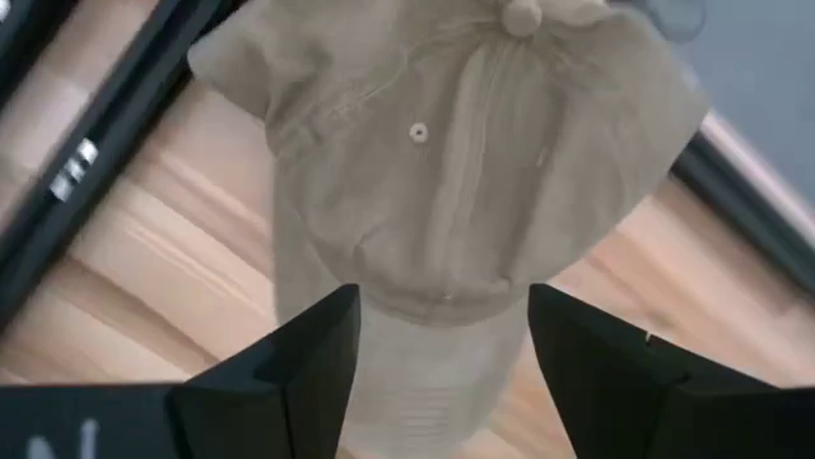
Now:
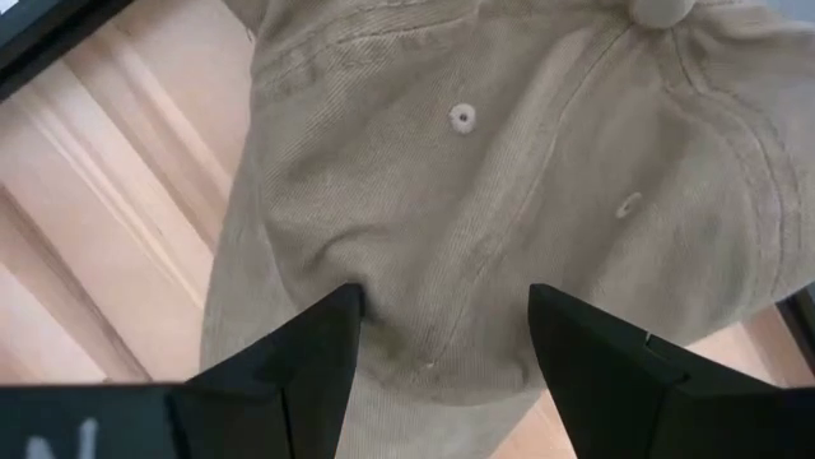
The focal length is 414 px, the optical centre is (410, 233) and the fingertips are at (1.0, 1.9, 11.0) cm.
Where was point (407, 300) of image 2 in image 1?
[418, 266]
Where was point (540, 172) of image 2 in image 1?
[481, 154]
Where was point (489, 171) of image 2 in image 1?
[448, 163]
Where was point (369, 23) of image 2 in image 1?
[344, 99]
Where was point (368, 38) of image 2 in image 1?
[346, 108]
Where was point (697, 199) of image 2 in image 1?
[580, 141]
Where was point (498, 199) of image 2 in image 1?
[459, 179]
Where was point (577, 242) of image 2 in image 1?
[512, 190]
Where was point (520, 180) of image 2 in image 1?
[469, 163]
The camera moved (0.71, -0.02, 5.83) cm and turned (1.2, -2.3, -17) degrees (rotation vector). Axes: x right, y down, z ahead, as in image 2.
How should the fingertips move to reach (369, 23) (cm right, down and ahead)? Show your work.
Same point in image 1: (344, 99)
Lens distortion: small
With the camera's turn undone = (344, 99) rotated by (-1.2, 2.3, 17) degrees = (401, 98)
Shift in y = 98 - 23 = 75 px
Pixels from centre = 98 - 233 = -135 px
Depth = (focal length × move down - pixels from centre × move ahead) / shift = (414 × (-0.02) - (-135) × 5.83) / 75 = (-8.28 - (-787.05)) / 75 = 778.77 / 75 = 10.4 cm
Right of the camera = (x - centre x) × depth / focal length = (369 - 410) × 10.4 / 414 = -1.0 cm
Down from the camera = (y - centre y) × depth / focal length = (23 - 233) × 10.4 / 414 = -5.3 cm
Offset = (right, down, depth) - fingertips = (-1.0, -5.3, 10.4) - (1.0, 1.9, 11.0) = (-2.0, -7.2, -0.6) cm
If I closed now, would that point be between the fingertips? no
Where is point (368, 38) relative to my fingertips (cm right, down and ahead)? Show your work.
Same point in image 1: (346, 108)
Lens distortion: small
With the camera's turn undone = (346, 108) rotated by (-1.2, 2.3, 17) degrees = (401, 107)
Shift in y = 107 - 38 = 69 px
Pixels from centre = 107 - 233 = -126 px
Depth = (focal length × move down - pixels from centre × move ahead) / shift = (414 × (-0.02) - (-126) × 5.83) / 69 = (-8.28 - (-734.58)) / 69 = 726.3 / 69 = 10.5 cm
Right of the camera = (x - centre x) × depth / focal length = (368 - 410) × 10.5 / 414 = -1.1 cm
Down from the camera = (y - centre y) × depth / focal length = (38 - 233) × 10.5 / 414 = -4.9 cm
Offset = (right, down, depth) - fingertips = (-1.1, -4.9, 10.5) - (1.0, 1.9, 11.0) = (-2.1, -6.8, -0.5) cm
If I closed now, would that point be between the fingertips? no
